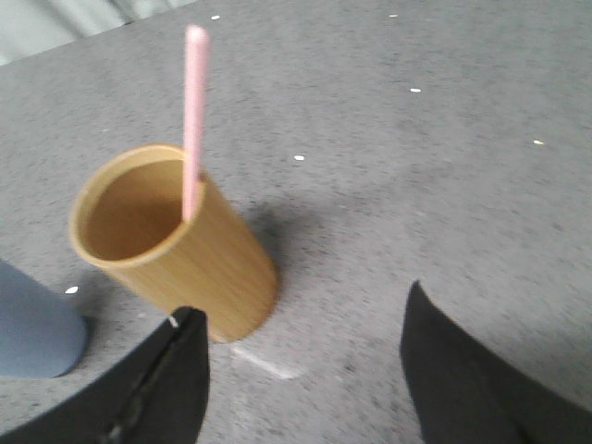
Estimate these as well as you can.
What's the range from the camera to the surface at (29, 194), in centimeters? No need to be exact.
50 centimeters
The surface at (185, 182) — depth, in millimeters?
238 millimeters
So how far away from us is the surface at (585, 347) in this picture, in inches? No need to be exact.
11 inches
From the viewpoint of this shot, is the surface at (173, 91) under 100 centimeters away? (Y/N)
Y
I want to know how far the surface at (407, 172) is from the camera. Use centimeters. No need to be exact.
37 centimeters
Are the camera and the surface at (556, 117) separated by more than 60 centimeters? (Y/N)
N
